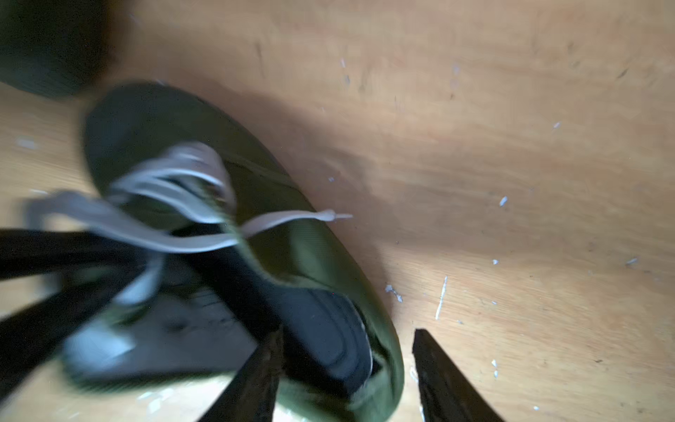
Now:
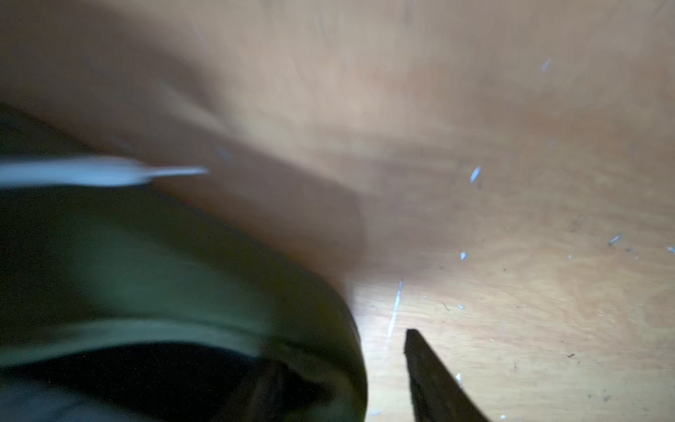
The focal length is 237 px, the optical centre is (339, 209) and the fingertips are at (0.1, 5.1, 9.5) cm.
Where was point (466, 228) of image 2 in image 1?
[497, 240]
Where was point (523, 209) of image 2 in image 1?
[544, 229]
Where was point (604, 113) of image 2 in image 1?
[610, 159]
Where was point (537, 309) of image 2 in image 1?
[562, 314]
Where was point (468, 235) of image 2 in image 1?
[499, 246]
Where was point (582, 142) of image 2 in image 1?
[592, 181]
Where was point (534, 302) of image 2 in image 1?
[559, 307]
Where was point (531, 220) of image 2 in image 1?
[552, 238]
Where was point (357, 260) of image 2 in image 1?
[413, 257]
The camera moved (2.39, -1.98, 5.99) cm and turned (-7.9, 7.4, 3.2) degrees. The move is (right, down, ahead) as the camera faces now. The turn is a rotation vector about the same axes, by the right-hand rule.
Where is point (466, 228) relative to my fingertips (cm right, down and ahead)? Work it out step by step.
In image 1: (497, 240)
Lens distortion: small
With the camera's turn undone = (497, 240) rotated by (7.9, -7.4, -3.2) degrees = (456, 199)
Disparity in y = 199 - 228 = -29 px
Pixels from centre = 199 - 209 = -10 px
Depth = (focal length * move down - pixels from centre * move ahead) / disparity = (237 * (-1.98) - (-10) * 5.99) / (-29) = (-469.26 - (-59.9)) / (-29) = -409.36 / (-29) = 14.1 cm
Right of the camera = (x - centre x) * depth / focal length = (466 - 339) * 14.1 / 237 = 7.6 cm
Down from the camera = (y - centre y) * depth / focal length = (228 - 209) * 14.1 / 237 = 1.1 cm
From the fingertips = (right, down, depth) - fingertips = (7.6, 1.1, 14.1) - (0.1, 5.1, 9.5) = (7.5, -4.0, 4.6) cm
If I closed now, would that point be between the fingertips? no
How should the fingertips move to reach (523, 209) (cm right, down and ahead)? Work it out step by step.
In image 1: (544, 229)
Lens distortion: small
With the camera's turn undone = (544, 229) rotated by (7.9, -7.4, -3.2) degrees = (496, 186)
Disparity in x = 496 - 523 = -27 px
Pixels from centre = 496 - 339 = 157 px
Depth = (focal length * move right - pixels from centre * move ahead) / disparity = (237 * 2.39 - 157 * 5.99) / (-27) = (566.43 - 940.43) / (-27) = -374 / (-27) = 13.9 cm
Right of the camera = (x - centre x) * depth / focal length = (523 - 339) * 13.9 / 237 = 10.8 cm
Down from the camera = (y - centre y) * depth / focal length = (209 - 209) * 13.9 / 237 = 0.0 cm
From the fingertips = (right, down, depth) - fingertips = (10.8, 0.0, 13.9) - (0.1, 5.1, 9.5) = (10.7, -5.1, 4.4) cm
If I closed now, would that point be between the fingertips? no
